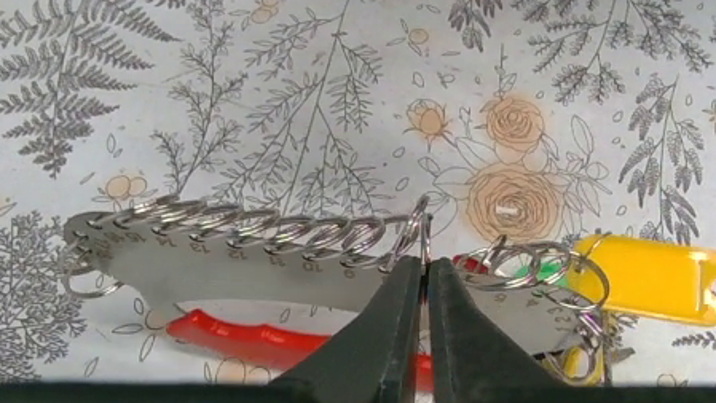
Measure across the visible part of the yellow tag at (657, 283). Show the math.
Real span ≈ 2.0 cm
Opposite edges: (653, 315), (664, 243)
Apparent span = √((664 − 653)² + (315 − 243)²) = 73 px
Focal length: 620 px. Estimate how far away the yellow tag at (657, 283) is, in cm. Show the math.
Distance from the camera = focal length × real span ÷ apparent span = 620 × 2.0 ÷ 73 = 17.0 cm
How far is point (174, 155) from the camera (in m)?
0.26
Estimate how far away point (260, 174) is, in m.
0.26
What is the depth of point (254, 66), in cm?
28.5
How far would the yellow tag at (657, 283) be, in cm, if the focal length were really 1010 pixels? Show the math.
Distance from the camera = focal length × real span ÷ apparent span = 1010 × 2.0 ÷ 73 = 27.7 cm
